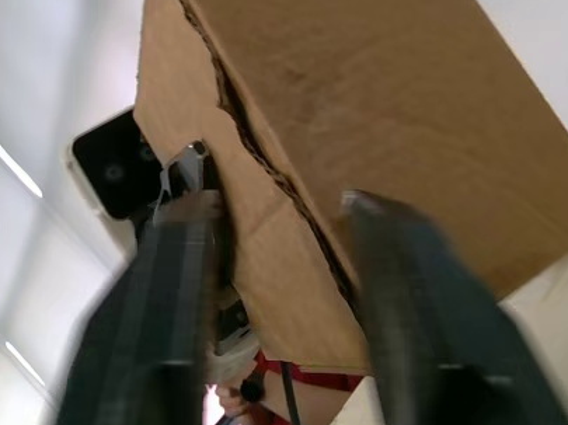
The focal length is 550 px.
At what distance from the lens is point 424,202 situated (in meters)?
0.11

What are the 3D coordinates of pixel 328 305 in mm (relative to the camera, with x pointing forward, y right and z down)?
(115, 9, 19)

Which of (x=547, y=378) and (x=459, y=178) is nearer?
(x=547, y=378)

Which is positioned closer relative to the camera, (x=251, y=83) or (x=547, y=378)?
(x=547, y=378)

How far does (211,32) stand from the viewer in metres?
0.11

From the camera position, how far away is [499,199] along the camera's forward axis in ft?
0.38

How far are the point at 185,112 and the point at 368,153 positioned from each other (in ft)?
0.18

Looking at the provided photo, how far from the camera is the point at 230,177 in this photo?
126 mm

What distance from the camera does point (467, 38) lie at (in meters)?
0.13

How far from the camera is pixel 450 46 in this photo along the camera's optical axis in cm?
12.7

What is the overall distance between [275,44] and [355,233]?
0.143 ft

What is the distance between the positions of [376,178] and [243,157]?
0.093ft

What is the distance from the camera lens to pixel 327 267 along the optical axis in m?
0.11

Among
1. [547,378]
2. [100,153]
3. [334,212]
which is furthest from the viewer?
[100,153]

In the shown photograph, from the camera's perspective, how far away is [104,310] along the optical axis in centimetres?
7.1

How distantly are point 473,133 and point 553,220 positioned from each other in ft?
0.08

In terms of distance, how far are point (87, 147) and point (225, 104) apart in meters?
0.17

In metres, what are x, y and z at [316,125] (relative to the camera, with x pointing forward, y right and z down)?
(0.109, 0.006, -0.017)

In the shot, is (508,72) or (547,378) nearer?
(547,378)

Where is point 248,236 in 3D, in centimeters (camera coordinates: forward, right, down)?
(13.5, -0.9, 0.6)

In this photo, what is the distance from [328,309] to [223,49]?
0.187 feet

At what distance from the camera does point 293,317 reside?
0.14 meters

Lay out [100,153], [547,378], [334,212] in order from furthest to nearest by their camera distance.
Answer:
1. [100,153]
2. [334,212]
3. [547,378]
